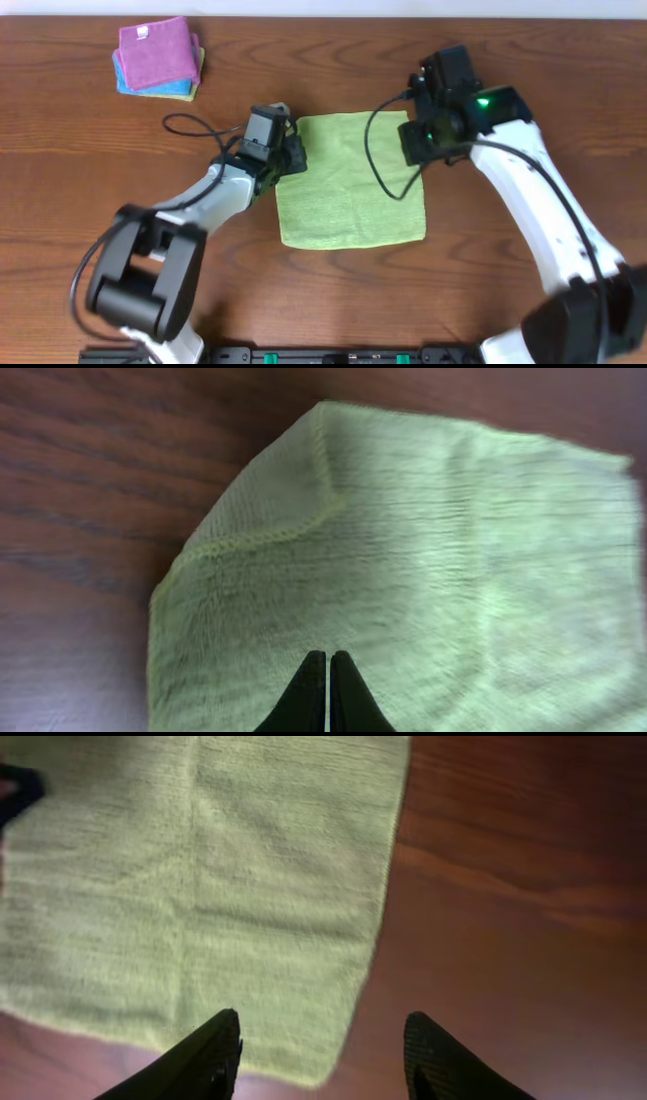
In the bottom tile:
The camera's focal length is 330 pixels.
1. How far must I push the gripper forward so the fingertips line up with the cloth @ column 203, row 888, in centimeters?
17.6
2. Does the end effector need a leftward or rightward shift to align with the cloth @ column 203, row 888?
left
